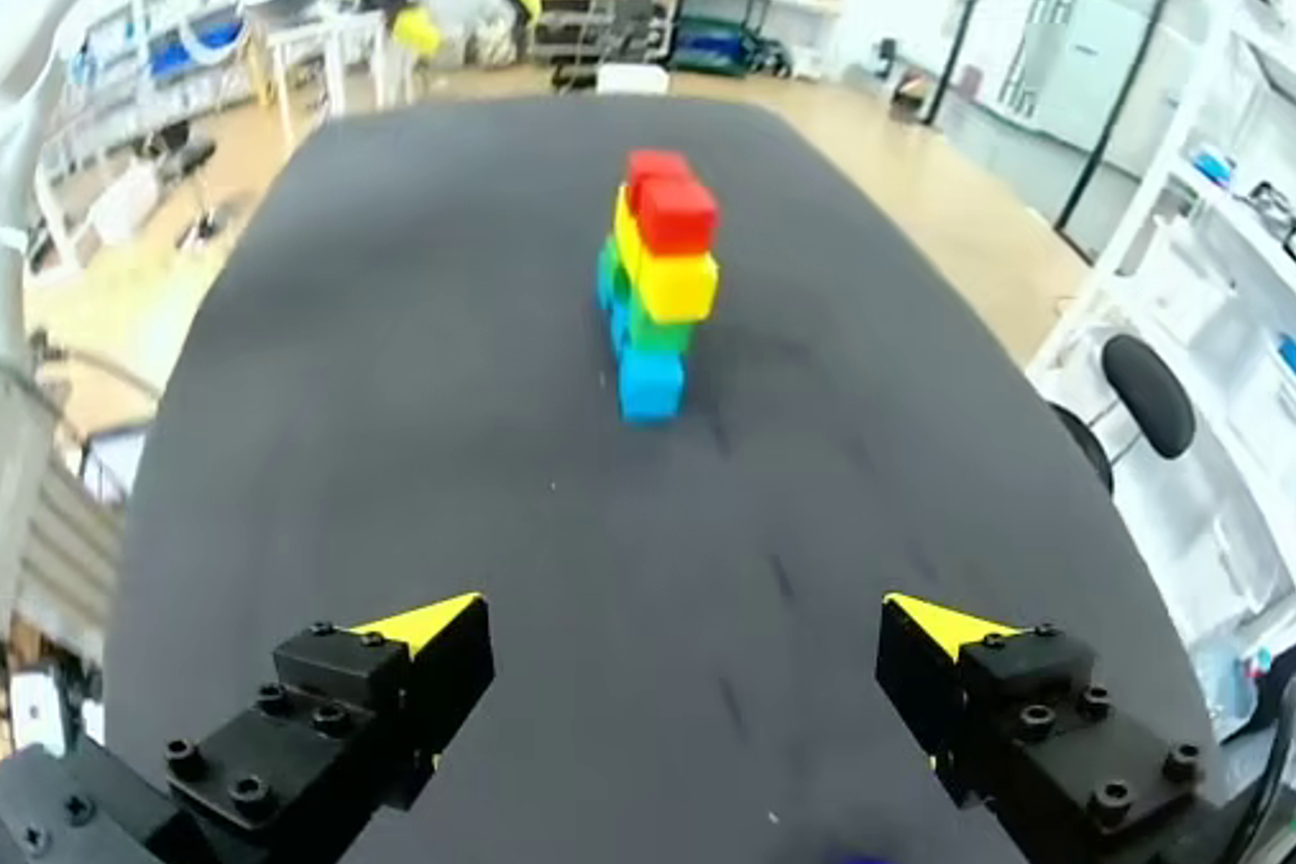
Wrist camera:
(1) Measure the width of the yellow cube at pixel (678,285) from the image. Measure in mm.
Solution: 39 millimetres
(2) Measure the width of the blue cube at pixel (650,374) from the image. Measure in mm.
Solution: 34 millimetres
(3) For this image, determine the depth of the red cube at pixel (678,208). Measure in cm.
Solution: 23.6 centimetres
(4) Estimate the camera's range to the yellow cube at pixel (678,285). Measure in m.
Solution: 0.257 metres
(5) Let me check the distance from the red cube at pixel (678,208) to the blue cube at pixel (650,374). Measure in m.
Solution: 0.091 metres
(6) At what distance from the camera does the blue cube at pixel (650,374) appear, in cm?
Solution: 28.8 centimetres
